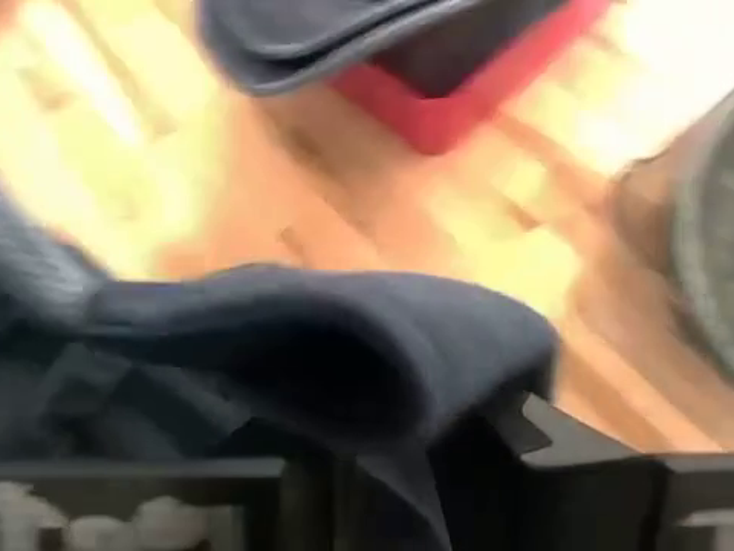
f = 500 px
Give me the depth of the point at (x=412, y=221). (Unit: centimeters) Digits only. 33.0
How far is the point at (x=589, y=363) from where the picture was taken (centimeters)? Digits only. 28.6
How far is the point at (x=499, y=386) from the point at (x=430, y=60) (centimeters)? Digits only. 25.8
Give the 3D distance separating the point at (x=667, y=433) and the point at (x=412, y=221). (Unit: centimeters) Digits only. 18.8
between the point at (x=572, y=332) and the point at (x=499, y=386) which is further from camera point at (x=572, y=332)
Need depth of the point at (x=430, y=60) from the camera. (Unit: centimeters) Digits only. 29.2
